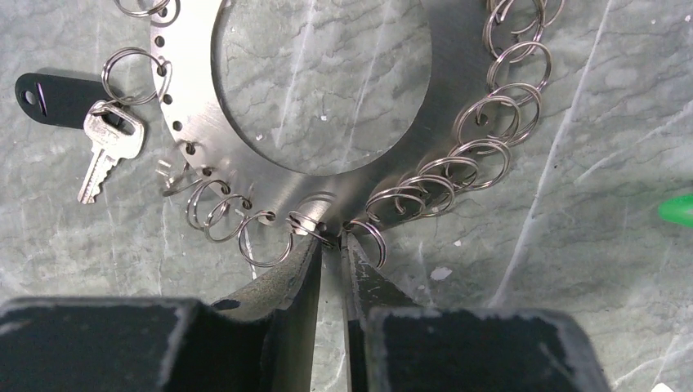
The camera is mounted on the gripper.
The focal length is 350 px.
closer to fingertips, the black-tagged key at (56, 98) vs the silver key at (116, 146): The silver key.
